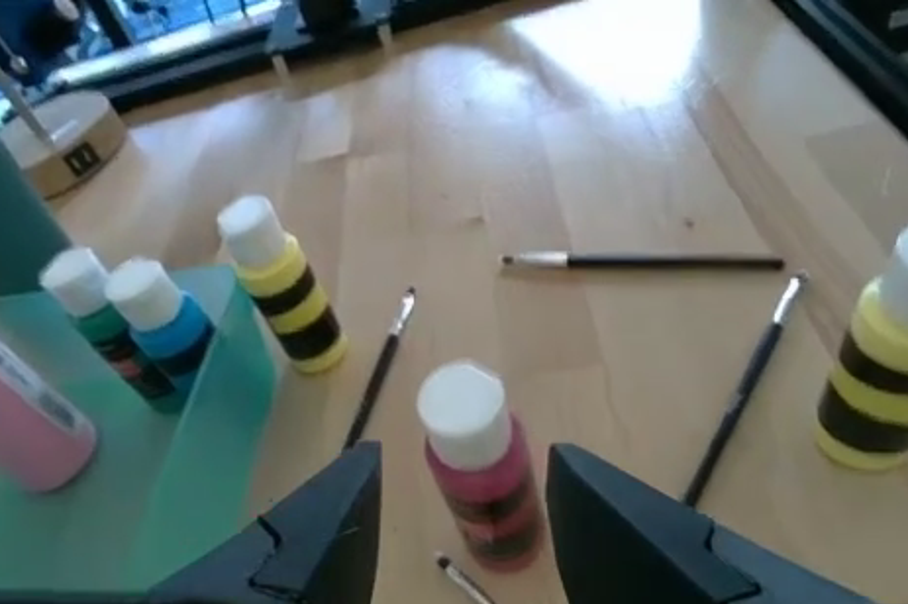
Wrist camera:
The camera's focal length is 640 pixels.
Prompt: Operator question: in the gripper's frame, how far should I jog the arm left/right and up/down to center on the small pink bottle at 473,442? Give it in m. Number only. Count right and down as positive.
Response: (0.010, 0.031)

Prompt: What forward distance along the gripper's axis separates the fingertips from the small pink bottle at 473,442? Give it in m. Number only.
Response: 0.070

